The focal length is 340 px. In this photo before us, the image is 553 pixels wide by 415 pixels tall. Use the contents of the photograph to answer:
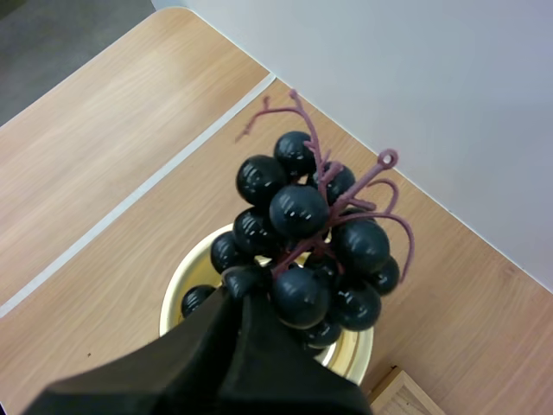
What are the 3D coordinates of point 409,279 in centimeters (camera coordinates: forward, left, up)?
(32.4, -12.7, -6.7)

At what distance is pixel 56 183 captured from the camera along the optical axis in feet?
1.33

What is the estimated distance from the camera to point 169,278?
349mm

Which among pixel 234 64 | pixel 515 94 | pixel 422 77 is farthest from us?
pixel 234 64

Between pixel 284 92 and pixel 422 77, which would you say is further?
pixel 284 92

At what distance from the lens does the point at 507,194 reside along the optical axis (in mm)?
259

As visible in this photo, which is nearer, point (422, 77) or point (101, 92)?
point (422, 77)

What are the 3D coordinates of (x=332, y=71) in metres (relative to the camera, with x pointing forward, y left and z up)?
(0.322, -0.052, 0.135)

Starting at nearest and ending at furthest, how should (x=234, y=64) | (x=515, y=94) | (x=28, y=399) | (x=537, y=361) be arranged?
(x=515, y=94), (x=537, y=361), (x=28, y=399), (x=234, y=64)

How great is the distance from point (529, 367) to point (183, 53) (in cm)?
52.4

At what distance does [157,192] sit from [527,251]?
1.228 ft

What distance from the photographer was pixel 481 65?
7.75 inches

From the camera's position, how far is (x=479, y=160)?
10.08 inches

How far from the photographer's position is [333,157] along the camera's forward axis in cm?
37.7

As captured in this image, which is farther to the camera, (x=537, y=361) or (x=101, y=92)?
(x=101, y=92)

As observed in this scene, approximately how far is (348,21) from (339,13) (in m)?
0.01

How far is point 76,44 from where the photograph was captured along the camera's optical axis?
4.418ft

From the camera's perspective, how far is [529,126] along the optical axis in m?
0.20

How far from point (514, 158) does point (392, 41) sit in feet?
0.39

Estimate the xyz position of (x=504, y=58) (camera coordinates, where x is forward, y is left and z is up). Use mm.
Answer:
(184, -125, 85)

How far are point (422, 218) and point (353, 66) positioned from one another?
16.5 centimetres

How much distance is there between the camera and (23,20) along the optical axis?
1.43 meters

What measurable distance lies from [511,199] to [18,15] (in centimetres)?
194.7
